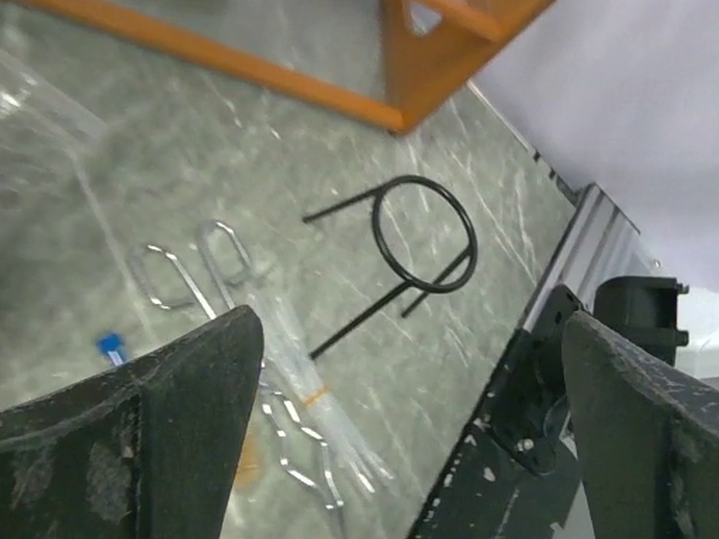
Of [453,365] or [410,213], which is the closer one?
[453,365]

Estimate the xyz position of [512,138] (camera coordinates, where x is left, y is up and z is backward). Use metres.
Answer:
(-0.179, 0.152, -0.686)

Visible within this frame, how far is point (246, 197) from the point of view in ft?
1.56

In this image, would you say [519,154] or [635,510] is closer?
[635,510]

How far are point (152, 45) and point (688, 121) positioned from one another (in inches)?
21.20

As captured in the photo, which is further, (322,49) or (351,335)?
(322,49)

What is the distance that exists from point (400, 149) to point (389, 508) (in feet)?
1.05

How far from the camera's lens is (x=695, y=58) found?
58.0 cm

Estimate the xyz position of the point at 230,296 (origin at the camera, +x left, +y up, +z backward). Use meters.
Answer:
(0.088, -0.018, -0.439)

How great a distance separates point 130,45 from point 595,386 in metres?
0.46

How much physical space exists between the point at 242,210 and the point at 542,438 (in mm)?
320

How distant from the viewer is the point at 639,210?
72.7 centimetres

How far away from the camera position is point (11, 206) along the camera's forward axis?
1.279 ft

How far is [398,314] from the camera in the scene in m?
0.51

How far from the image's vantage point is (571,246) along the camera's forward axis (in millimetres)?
663

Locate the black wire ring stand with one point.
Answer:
(425,235)

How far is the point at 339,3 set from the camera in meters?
0.60

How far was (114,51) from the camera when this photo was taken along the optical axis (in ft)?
1.52
